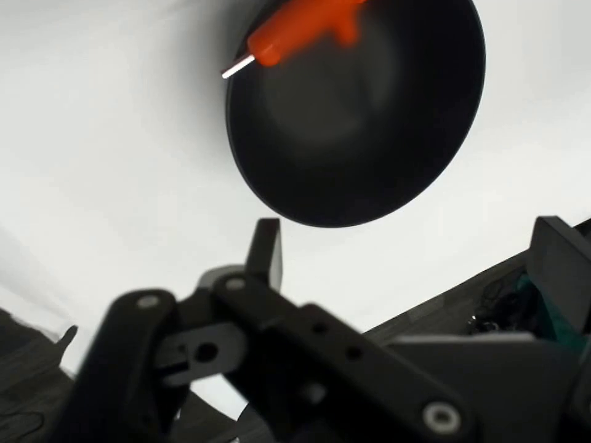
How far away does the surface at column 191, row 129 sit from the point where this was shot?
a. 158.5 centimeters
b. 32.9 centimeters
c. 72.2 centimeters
b
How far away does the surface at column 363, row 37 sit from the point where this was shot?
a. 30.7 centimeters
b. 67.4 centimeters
a
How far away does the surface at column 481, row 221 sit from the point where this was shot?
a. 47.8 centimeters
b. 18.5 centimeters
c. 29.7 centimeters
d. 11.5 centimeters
a
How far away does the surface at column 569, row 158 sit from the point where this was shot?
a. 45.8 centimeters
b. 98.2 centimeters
a
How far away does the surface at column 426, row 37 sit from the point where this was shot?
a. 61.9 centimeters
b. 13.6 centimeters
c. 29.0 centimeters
c
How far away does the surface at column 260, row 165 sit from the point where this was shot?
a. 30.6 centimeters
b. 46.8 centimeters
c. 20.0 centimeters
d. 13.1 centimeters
a
